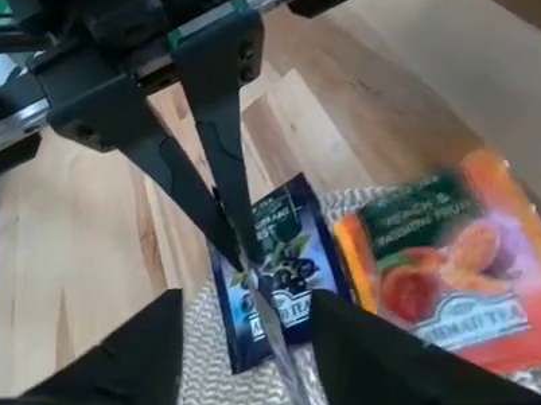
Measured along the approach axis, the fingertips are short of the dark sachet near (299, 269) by 3.1 in.
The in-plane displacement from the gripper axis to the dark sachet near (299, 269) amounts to 1.1 in right and 1.1 in down.
